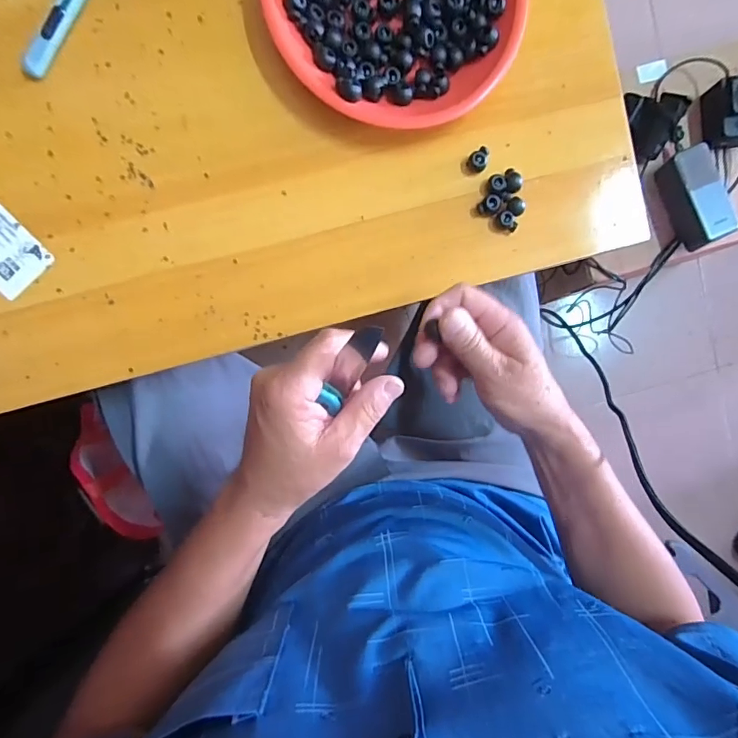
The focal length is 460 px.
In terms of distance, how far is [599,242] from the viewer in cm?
39.3

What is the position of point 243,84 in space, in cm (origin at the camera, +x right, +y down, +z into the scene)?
(-9.4, -22.3, 41.0)

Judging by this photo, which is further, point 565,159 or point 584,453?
point 565,159

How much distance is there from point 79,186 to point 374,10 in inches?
10.59

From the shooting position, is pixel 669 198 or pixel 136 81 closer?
pixel 136 81

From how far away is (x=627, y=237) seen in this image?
393 millimetres

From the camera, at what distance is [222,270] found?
40.8cm

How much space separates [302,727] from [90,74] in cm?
47.7

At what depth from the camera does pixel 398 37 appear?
393mm

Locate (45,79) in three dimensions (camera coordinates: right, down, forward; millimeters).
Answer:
(-238, -214, 410)

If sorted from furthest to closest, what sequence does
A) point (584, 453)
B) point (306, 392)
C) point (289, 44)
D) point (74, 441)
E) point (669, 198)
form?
point (74, 441) → point (669, 198) → point (289, 44) → point (584, 453) → point (306, 392)

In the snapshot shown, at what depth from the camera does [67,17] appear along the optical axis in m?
0.406

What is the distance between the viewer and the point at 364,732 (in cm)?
20.8

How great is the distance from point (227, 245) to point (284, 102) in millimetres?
123

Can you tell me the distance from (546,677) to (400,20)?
18.69 inches

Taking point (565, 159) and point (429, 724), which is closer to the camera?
point (429, 724)

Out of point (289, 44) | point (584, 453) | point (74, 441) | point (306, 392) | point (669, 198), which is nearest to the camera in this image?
point (306, 392)

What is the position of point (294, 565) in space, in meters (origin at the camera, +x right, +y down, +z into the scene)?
(-0.059, 0.164, 0.376)

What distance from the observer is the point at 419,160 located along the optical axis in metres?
0.405

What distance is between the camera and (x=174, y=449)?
1.539 feet

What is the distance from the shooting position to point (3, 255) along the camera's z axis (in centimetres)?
41.3

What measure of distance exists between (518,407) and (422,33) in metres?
0.298

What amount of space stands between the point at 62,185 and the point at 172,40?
0.141m
